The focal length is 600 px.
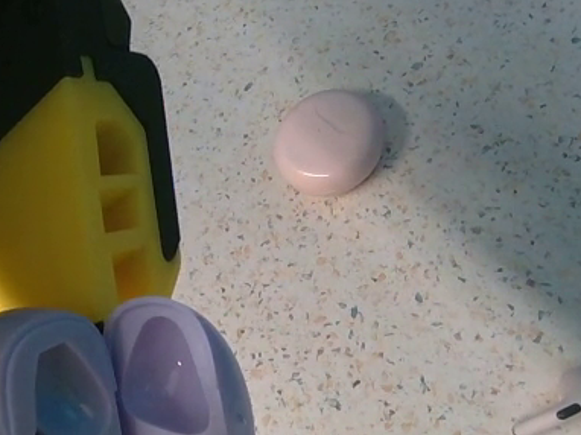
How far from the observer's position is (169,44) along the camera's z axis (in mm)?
353

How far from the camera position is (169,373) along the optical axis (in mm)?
91

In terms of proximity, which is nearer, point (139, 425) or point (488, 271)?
point (139, 425)

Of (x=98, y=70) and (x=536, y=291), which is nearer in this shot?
(x=98, y=70)

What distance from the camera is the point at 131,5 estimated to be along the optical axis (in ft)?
1.242

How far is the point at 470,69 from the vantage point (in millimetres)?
277

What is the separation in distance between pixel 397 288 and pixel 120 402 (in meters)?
0.173

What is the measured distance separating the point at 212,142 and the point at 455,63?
12.1 cm

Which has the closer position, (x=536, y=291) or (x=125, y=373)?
(x=125, y=373)

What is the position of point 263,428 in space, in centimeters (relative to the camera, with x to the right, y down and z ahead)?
(-1.1, 8.8, 24.3)

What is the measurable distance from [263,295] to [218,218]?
49 mm

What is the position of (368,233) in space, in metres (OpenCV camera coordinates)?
(0.033, 0.007, 0.262)

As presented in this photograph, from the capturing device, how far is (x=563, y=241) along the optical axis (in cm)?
23.4

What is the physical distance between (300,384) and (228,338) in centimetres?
4.0

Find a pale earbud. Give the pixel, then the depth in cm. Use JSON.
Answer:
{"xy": [563, 406], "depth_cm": 20.2}

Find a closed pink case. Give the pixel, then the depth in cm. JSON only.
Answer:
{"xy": [330, 140], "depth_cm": 26.4}

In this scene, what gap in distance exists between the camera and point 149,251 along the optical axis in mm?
108

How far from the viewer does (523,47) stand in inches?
10.70

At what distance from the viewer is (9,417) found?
7.2 cm
